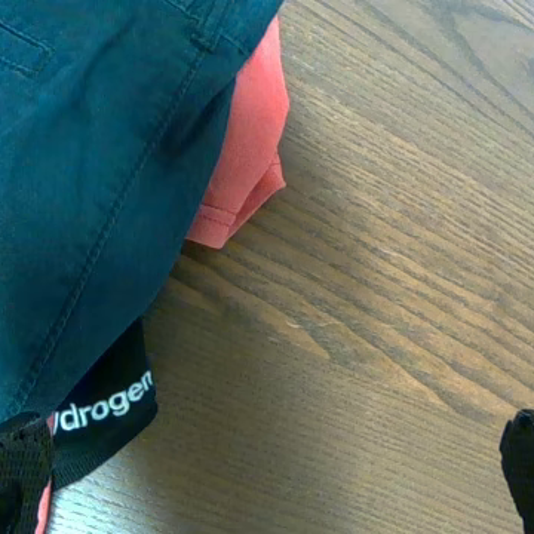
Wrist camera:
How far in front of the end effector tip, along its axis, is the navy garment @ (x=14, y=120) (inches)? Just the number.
4.4
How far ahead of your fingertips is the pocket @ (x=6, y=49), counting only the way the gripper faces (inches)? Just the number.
5.2
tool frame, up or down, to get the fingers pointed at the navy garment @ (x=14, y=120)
up
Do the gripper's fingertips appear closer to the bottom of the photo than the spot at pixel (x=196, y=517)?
no
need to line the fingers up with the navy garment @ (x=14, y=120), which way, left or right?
left
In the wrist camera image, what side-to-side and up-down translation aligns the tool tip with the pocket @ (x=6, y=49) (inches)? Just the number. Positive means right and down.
-4.1, -2.6
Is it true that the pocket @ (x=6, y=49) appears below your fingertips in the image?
no
